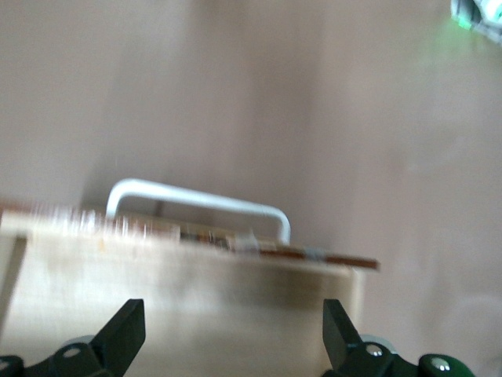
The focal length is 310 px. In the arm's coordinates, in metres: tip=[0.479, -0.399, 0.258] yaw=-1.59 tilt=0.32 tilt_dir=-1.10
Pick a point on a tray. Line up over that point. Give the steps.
Tray: pixel (197, 283)
Where the gripper would land: (198, 257)
Error right in the picture ≈ -0.001 m
Error up in the picture ≈ -0.028 m
Picture right, in the arm's axes = (cos(yaw), sin(yaw)) = (cos(-1.59), sin(-1.59)) = (-0.019, -1.000)
Picture up, in the arm's axes = (-sin(yaw), cos(yaw)) = (1.000, -0.019)
Move = error right × picture right + error up × picture up = -0.001 × (-0.019, -1.000) + (-0.028) × (1.000, -0.019) = (-0.028, 0.002) m
Target = tip + move = (0.479, -0.399) + (-0.028, 0.002) = (0.451, -0.397) m
Distance to move = √((-0.028)² + 0.002²) = 0.028 m
Lined up to begin with (within 0.02 m)? 0.028 ≥ 0.02, so no
